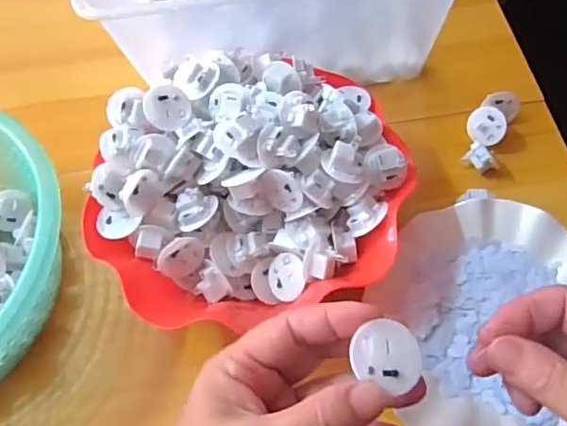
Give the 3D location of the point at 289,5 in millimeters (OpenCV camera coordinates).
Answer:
(7, -198, 521)

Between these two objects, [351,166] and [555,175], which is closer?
[351,166]

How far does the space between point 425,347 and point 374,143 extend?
0.15m

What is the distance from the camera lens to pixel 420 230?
42.9 centimetres

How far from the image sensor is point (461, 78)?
0.56 metres

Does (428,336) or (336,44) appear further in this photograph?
(336,44)

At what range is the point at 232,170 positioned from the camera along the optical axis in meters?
0.40

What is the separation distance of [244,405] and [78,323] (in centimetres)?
24.8

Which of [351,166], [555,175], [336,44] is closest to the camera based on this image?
[351,166]

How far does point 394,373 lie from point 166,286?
0.20 metres

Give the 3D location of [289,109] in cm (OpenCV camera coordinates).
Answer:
(0.5, -7.3, 38.5)

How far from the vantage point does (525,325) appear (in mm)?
256

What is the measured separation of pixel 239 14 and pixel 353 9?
11.0cm

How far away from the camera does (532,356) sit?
24.6cm

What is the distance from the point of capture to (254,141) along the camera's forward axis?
0.37 m

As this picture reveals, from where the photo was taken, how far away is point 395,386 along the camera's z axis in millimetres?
250

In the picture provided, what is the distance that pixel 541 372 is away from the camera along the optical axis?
0.24 m

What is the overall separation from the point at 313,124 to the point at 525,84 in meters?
0.25

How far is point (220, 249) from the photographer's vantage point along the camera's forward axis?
1.331 ft

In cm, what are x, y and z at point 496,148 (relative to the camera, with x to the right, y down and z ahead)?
(18.7, -5.7, 47.7)

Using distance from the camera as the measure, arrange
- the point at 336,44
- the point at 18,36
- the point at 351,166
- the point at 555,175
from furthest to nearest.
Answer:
the point at 18,36
the point at 336,44
the point at 555,175
the point at 351,166

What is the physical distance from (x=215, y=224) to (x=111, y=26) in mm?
175

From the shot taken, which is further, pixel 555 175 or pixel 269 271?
pixel 555 175
